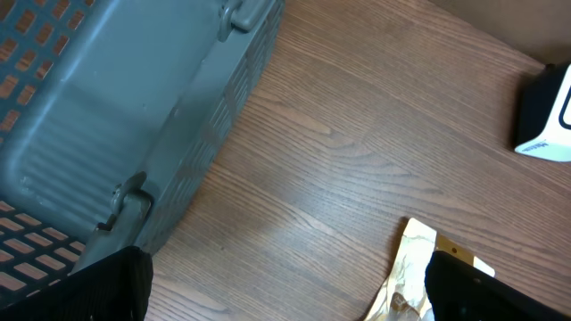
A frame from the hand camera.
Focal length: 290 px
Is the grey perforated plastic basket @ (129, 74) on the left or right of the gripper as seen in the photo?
Left.
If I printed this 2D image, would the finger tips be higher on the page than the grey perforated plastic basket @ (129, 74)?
No.
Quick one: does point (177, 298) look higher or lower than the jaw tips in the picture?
Lower.
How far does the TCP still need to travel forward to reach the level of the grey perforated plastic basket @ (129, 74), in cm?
33.3 centimeters.
